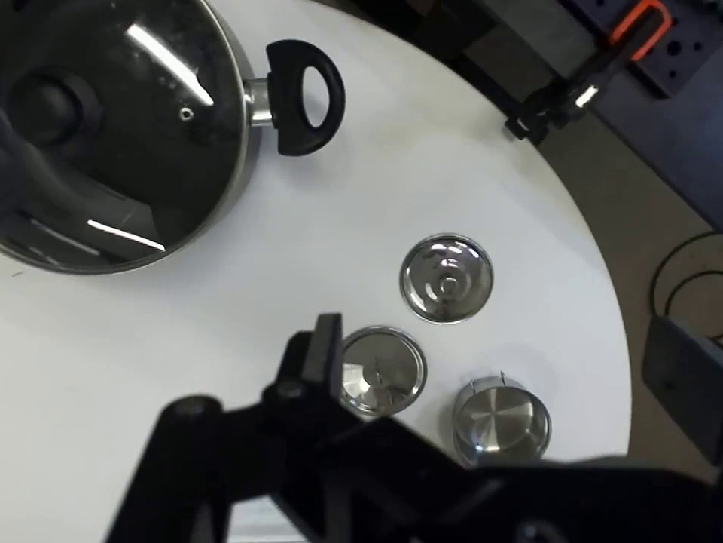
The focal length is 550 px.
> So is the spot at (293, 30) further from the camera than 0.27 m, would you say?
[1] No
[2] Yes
2
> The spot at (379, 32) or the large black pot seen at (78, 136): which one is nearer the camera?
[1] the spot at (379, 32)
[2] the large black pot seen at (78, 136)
2
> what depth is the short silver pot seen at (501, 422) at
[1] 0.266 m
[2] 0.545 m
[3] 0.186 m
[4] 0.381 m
2
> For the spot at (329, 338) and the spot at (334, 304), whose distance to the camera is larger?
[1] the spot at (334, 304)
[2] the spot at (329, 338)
1
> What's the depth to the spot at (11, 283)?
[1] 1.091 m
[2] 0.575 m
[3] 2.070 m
2
